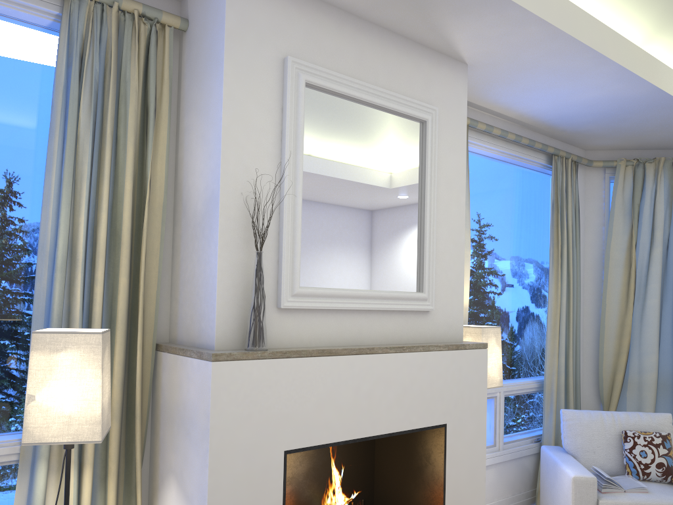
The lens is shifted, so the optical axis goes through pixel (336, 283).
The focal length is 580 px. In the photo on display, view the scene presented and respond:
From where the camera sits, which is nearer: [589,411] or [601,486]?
[601,486]

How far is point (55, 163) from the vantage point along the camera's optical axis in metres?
2.00

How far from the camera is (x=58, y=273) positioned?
6.43ft

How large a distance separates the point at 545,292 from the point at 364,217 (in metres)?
2.23

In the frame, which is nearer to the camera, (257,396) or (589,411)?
(257,396)

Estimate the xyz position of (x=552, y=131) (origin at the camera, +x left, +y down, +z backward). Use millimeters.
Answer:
(-1453, -1026, -3916)

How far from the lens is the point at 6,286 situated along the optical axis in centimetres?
201

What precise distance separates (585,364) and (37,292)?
12.2 ft

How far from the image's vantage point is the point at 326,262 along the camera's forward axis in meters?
2.30

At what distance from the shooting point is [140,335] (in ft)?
6.96

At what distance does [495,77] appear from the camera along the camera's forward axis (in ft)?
9.96

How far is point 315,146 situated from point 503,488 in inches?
101

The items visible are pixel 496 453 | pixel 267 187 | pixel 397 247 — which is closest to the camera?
pixel 267 187

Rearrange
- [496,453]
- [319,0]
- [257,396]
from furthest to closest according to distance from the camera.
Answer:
[496,453], [319,0], [257,396]

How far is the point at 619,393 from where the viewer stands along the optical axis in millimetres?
4160

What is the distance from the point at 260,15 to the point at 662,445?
3.06 m

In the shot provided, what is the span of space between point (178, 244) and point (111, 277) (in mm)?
288

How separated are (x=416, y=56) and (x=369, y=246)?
36.6 inches

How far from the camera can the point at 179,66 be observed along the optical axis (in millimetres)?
2328

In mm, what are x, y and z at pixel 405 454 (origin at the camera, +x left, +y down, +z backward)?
(-331, 812, -2777)

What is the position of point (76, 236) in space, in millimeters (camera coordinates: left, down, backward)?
(898, -164, -2010)

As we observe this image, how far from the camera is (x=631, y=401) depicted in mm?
4186

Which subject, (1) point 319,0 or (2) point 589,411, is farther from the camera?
(2) point 589,411
